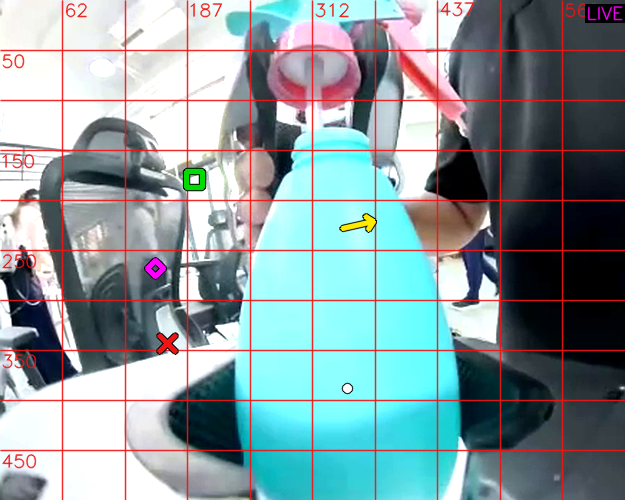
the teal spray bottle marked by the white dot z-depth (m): 0.05
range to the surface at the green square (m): 4.82
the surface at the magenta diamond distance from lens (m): 0.62
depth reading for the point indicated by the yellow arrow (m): 0.06
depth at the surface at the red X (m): 0.52
